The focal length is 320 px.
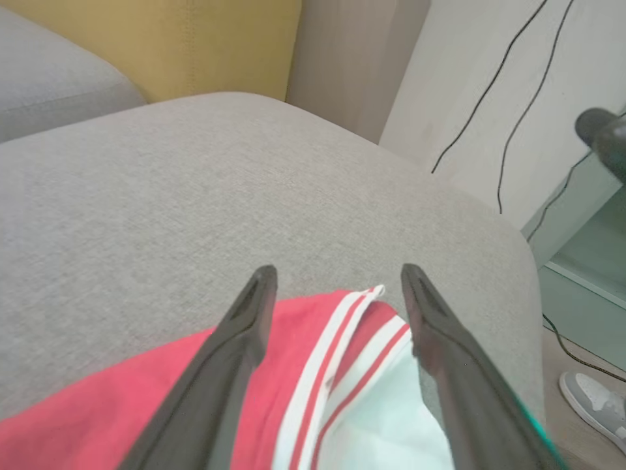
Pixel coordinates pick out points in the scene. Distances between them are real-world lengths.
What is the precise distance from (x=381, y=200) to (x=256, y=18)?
1.422 feet

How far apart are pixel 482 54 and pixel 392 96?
22.0cm

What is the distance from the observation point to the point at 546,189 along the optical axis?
0.77 metres

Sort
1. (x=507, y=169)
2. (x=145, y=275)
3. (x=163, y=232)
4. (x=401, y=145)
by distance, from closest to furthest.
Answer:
1. (x=145, y=275)
2. (x=163, y=232)
3. (x=507, y=169)
4. (x=401, y=145)

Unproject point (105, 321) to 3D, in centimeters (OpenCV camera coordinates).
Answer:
(-10.2, 4.3, 16.1)

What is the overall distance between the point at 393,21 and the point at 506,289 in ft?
1.80

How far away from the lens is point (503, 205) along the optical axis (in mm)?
840

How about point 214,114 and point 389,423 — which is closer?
point 389,423

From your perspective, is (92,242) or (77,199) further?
(77,199)

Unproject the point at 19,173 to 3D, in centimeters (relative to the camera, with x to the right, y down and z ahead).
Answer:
(-20.4, -4.3, 23.1)

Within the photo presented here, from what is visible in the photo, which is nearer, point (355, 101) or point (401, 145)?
point (355, 101)

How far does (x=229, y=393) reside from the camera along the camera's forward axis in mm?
66

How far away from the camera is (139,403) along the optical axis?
0.12 m

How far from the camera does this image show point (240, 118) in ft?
1.30

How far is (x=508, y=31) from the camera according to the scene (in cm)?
66.1

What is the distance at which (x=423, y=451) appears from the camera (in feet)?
0.50

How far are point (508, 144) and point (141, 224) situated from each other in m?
0.85

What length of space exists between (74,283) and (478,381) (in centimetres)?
19.3

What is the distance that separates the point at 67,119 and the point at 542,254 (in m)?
1.02

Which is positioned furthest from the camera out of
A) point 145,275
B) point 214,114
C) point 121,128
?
point 214,114

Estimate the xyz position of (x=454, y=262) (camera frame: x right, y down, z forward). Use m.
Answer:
(0.133, 0.026, 0.291)

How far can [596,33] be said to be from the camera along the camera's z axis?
58.8cm

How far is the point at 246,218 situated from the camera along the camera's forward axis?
24.9 centimetres
